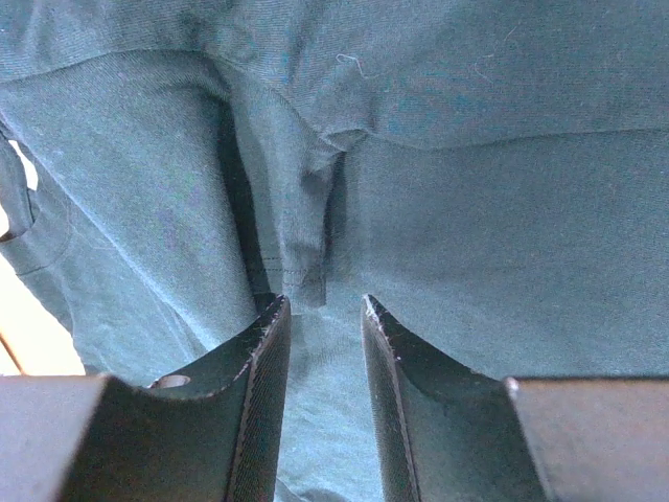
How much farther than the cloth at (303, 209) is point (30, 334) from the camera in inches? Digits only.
8.8

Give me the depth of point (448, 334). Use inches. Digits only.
6.4

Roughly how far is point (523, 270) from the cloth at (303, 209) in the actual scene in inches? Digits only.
3.1

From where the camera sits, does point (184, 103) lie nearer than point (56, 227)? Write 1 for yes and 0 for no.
1

